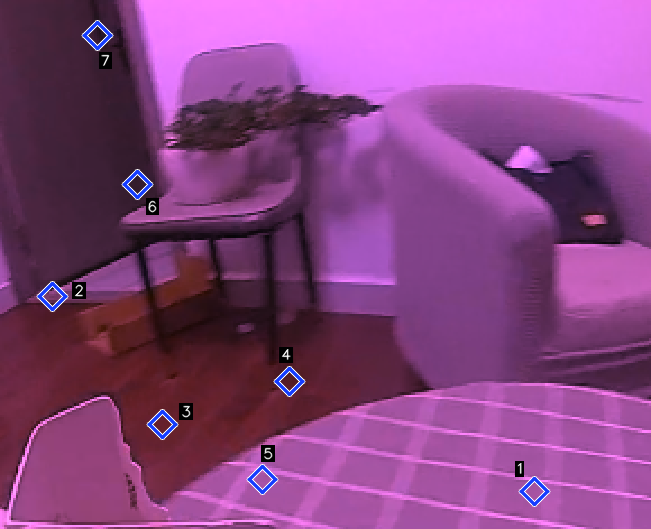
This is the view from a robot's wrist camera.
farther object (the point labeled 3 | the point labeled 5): The point labeled 3
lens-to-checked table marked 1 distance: 0.9 ft
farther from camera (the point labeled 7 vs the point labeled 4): The point labeled 7
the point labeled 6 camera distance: 8.9 ft
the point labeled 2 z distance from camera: 7.4 ft
